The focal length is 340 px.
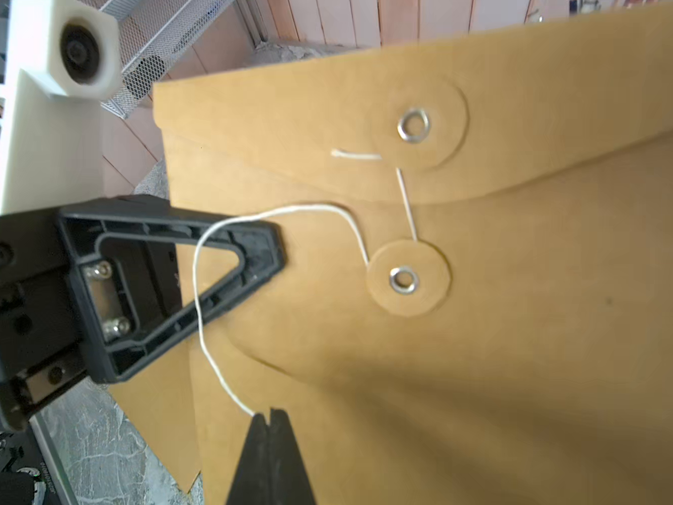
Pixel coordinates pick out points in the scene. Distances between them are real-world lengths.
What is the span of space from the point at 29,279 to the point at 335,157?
0.345 ft

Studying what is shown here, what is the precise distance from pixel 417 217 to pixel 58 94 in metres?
0.13

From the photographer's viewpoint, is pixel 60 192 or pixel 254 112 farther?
pixel 60 192

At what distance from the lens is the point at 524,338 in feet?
0.33

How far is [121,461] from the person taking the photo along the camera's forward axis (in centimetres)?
35.6

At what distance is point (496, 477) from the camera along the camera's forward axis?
11.2cm

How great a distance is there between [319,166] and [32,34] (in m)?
0.10

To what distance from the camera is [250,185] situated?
10.6 cm

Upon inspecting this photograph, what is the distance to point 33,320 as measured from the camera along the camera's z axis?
0.10 metres

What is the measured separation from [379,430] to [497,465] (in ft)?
0.11

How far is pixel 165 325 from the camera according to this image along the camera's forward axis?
4.45 inches

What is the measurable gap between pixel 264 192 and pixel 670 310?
0.10 metres

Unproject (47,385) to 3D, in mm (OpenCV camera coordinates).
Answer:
(-100, 43, 101)

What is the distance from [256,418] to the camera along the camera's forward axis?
0.09m

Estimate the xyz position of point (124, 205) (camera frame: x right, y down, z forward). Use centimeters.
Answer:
(-7.8, -1.6, 11.2)

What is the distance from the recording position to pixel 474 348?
105 mm

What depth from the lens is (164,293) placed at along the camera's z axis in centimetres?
12.5

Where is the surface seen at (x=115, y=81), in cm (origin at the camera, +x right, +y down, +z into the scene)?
(-8.8, -6.4, 11.8)

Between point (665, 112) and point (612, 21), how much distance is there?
0.066 ft

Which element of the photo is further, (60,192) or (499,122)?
(60,192)
